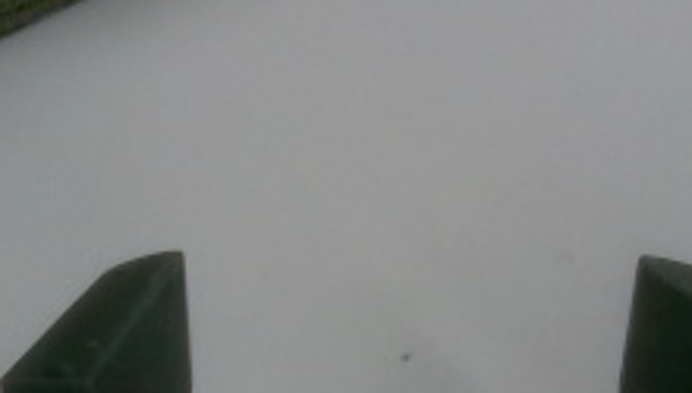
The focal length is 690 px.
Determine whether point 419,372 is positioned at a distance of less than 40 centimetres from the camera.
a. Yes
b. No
a
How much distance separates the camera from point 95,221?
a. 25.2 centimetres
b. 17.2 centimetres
a
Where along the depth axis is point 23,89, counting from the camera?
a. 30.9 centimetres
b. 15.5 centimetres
a
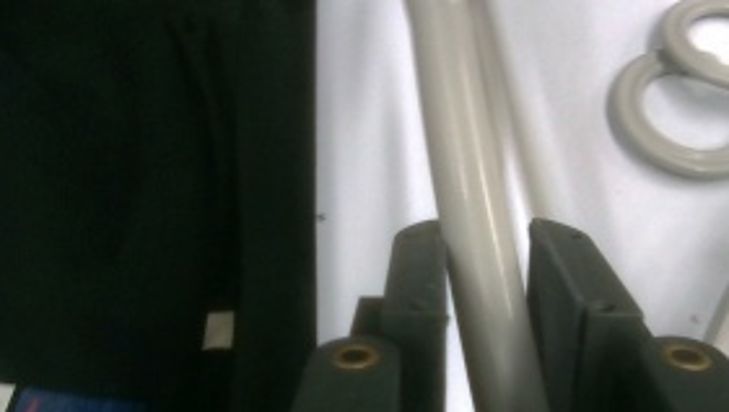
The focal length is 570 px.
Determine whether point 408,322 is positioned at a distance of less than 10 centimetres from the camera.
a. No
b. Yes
b
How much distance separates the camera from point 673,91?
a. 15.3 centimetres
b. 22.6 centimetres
b
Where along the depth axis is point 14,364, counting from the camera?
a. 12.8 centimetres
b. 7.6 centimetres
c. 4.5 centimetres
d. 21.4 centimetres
d
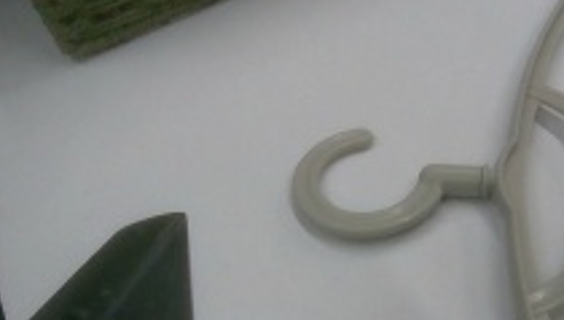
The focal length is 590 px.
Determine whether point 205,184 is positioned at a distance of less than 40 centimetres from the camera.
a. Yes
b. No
a
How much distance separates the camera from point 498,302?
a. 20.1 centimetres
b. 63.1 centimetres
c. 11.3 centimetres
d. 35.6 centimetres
a
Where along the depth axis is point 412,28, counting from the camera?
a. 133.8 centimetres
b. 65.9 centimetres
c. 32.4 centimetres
c
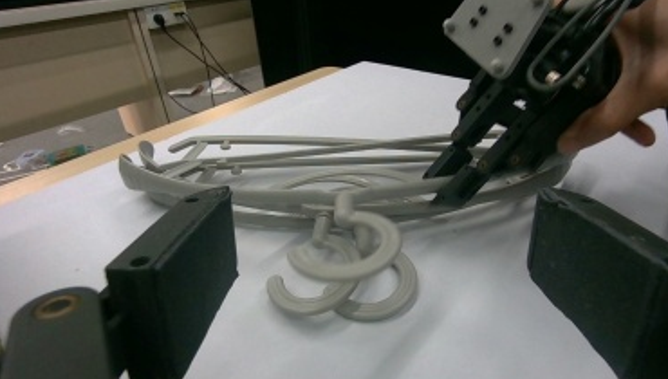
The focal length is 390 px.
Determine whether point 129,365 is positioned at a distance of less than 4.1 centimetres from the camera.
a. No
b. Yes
a
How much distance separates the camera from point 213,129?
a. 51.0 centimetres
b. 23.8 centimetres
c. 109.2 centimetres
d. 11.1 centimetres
a
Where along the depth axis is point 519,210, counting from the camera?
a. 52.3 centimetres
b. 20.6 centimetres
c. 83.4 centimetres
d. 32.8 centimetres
d
